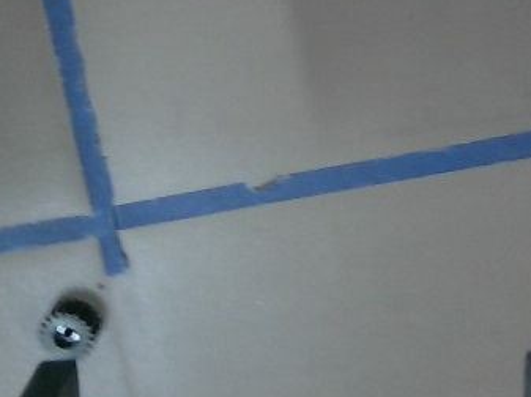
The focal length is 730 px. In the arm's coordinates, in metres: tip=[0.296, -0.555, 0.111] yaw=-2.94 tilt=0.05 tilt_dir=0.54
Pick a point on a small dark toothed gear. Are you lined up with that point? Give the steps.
Small dark toothed gear: pixel (70, 330)
Spot straight below the gripper: (290, 221)
Gap right in the picture: about -0.086 m
Gap up in the picture: about -0.044 m
Picture right, in the arm's axes = (cos(yaw), sin(yaw)) = (cos(-2.94), sin(-2.94)) = (-0.980, -0.200)
Picture up, in the arm's axes = (-sin(yaw), cos(yaw)) = (0.200, -0.980)
Move = gap right * picture right + gap up * picture up = -0.086 * (-0.980, -0.200) + (-0.044) * (0.200, -0.980) = (0.075, 0.060) m
Goal = tip + move = (0.296, -0.555) + (0.075, 0.060) = (0.371, -0.495) m
Distance to move = sqrt(0.075^2 + 0.060^2) = 0.096 m
Lined up (within 0.02 m)? 0.096 >= 0.02, so no
